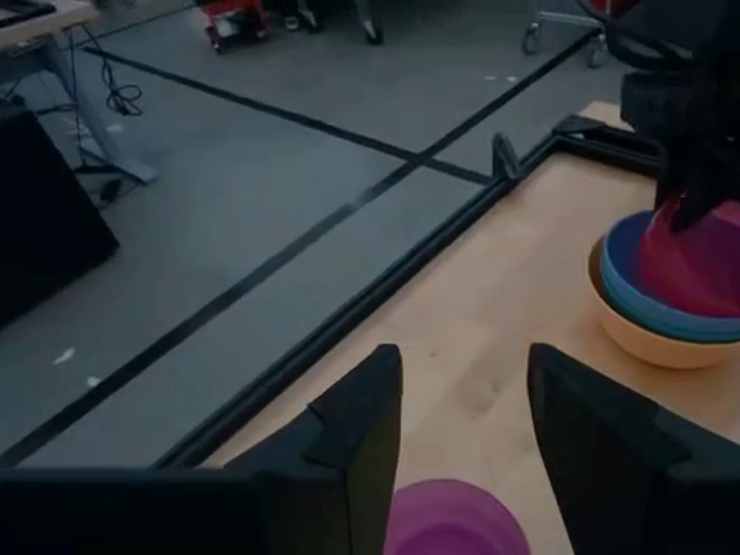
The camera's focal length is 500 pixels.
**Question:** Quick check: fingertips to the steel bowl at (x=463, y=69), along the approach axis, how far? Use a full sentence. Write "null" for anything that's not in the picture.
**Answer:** null

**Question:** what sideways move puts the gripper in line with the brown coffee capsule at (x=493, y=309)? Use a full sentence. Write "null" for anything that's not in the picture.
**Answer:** null

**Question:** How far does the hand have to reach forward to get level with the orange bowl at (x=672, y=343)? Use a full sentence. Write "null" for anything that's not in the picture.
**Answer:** Along the tool axis, the orange bowl at (x=672, y=343) sits beyond the tool tip by 276 mm.

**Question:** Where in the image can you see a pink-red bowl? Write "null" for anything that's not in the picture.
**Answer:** (x=722, y=270)

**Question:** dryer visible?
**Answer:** No.

